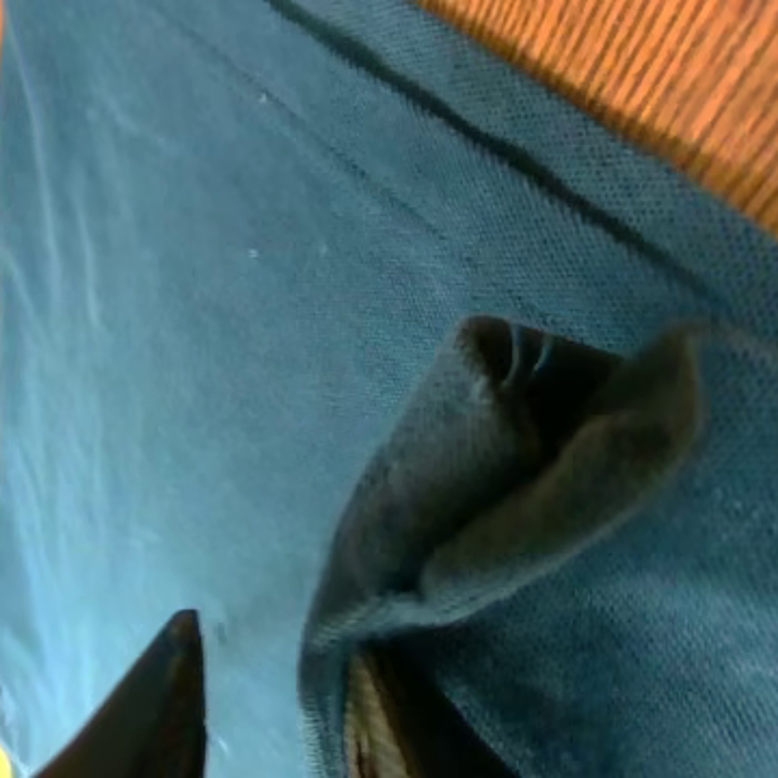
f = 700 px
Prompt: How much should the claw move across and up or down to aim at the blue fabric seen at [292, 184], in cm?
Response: right 0.0 centimeters, then up 4.6 centimeters

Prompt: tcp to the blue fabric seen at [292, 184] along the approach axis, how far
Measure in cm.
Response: about 9.4 centimeters

